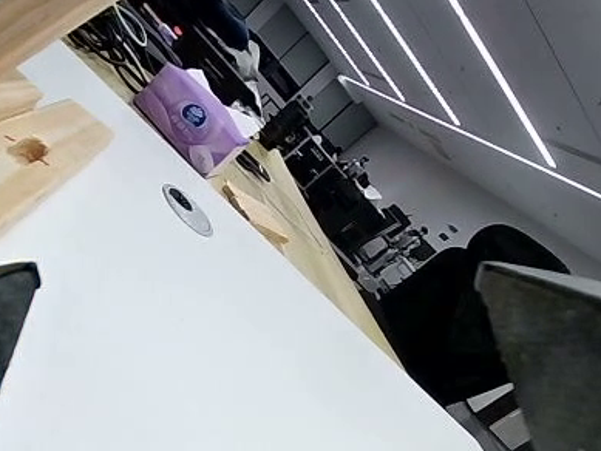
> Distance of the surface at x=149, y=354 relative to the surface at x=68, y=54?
0.323 m
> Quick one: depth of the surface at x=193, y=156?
0.530 m
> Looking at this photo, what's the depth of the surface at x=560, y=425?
0.074 m
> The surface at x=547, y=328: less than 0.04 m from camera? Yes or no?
No
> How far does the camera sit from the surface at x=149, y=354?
0.213 m
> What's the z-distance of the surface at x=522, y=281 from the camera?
0.083 m
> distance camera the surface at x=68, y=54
0.412 m
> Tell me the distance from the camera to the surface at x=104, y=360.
0.185 m
